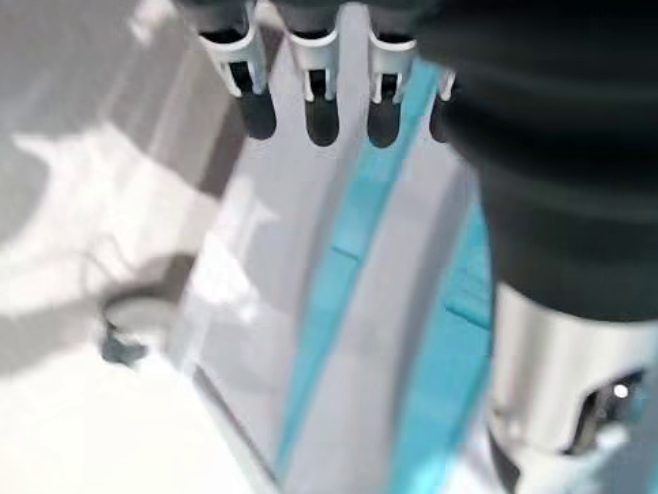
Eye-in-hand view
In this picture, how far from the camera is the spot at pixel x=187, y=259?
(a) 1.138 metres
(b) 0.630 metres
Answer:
b
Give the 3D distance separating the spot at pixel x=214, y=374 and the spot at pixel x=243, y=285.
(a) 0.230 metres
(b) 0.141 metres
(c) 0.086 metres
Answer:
c
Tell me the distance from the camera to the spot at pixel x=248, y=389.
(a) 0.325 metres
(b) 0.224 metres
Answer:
a
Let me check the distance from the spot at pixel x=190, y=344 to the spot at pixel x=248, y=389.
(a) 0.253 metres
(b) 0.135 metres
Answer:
b
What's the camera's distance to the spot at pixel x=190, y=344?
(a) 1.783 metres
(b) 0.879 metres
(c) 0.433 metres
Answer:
c
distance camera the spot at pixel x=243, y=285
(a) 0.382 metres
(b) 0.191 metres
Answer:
a
